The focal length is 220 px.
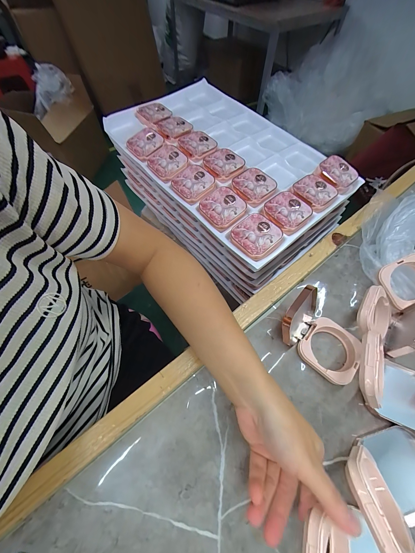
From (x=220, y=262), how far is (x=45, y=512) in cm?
44.8

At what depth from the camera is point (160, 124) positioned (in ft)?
1.808

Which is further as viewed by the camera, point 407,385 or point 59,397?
point 407,385

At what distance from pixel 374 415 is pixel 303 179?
419 millimetres

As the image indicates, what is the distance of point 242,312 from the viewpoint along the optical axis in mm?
337

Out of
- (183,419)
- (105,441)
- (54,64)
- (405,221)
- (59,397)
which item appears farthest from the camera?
(54,64)

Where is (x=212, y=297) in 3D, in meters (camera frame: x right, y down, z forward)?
(0.006, 0.026, 0.271)

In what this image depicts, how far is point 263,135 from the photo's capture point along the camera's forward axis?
1.935 ft

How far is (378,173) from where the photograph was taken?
105.2 centimetres

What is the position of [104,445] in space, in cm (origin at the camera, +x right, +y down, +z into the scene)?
(-11.8, 19.3, 25.3)

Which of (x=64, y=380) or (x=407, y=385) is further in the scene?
(x=407, y=385)

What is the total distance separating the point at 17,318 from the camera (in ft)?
0.637

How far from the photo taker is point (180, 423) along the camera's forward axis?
0.283m

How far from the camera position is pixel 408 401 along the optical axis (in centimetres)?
29.9

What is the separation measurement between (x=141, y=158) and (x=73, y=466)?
21.71 inches

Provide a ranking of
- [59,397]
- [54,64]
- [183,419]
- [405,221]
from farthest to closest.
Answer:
[54,64] → [405,221] → [183,419] → [59,397]

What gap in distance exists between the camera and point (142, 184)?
61.8cm

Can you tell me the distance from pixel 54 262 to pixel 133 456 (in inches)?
9.58

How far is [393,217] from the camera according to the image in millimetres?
409

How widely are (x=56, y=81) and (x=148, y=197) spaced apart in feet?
4.448

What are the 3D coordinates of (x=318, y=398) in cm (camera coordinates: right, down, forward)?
(15.0, 16.5, 30.0)

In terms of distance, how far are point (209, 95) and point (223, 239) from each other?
55.0cm

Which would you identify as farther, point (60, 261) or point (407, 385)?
point (407, 385)
